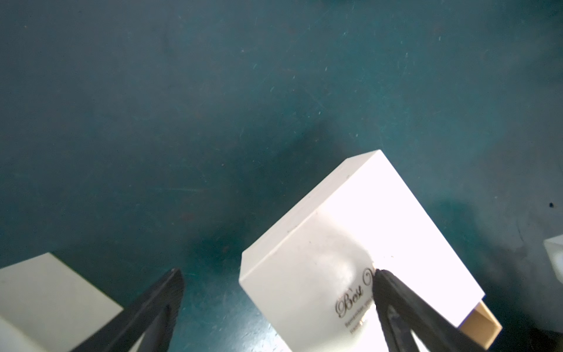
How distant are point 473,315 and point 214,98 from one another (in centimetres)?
19.8

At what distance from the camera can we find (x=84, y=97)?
0.114m

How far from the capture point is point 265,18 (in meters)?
0.130

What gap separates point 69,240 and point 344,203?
14.9 cm

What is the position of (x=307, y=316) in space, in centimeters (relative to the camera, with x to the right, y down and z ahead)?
(1.2, 6.0, 8.7)

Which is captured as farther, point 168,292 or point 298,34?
point 298,34

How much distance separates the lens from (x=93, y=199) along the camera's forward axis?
112 millimetres

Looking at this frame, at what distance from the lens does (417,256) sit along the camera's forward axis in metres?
0.094

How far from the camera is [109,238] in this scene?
0.111 meters

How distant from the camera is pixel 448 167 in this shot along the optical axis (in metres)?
0.140

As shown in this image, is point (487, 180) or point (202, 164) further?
point (487, 180)

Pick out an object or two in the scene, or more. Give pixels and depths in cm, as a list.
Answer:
- white sleeve (350,243): 9.1 cm

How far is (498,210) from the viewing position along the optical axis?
0.143 m

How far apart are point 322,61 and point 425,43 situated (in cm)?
8.0

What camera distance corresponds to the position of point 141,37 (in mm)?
120

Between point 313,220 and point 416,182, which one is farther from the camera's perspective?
point 416,182

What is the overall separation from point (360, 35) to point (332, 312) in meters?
0.160

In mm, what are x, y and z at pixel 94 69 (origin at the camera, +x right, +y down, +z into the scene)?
(-109, -57, 116)
